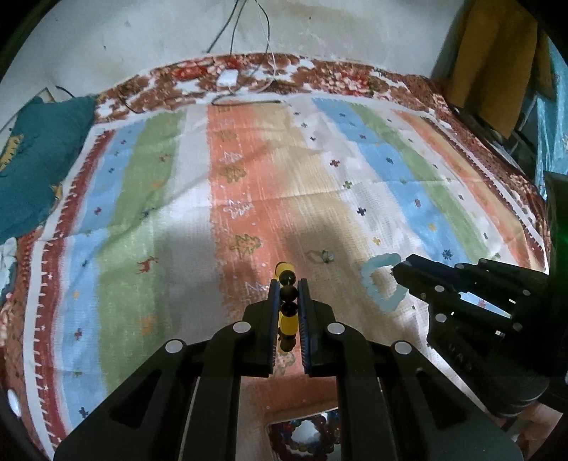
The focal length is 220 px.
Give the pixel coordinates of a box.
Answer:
[305, 439]

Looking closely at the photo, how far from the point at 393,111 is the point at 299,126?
0.459m

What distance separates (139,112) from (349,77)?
0.800 m

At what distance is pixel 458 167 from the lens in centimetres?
50.6

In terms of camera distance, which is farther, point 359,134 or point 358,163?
point 359,134

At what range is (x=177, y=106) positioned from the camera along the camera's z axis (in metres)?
0.498

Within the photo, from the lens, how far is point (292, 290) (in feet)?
0.388

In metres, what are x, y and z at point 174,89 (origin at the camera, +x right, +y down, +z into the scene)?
(-0.387, -0.496, 0.547)

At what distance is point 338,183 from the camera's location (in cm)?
36.9

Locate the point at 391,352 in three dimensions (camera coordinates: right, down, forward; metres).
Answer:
(0.037, 0.042, 0.063)

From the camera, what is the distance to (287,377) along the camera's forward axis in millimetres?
195

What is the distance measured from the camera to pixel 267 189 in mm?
342

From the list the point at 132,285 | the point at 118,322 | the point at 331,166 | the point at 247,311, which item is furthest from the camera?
the point at 331,166

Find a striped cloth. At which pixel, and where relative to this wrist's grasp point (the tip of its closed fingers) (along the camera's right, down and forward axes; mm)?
[170,198], offset (-184, -91, 174)

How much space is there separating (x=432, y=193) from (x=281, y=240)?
0.358m

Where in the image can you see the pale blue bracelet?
[381,280]

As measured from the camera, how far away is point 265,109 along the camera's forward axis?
505mm

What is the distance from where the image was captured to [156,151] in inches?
14.89

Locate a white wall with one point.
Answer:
(142, 35)

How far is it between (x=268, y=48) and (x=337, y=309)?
3.192ft

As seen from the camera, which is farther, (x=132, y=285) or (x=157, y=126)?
(x=157, y=126)
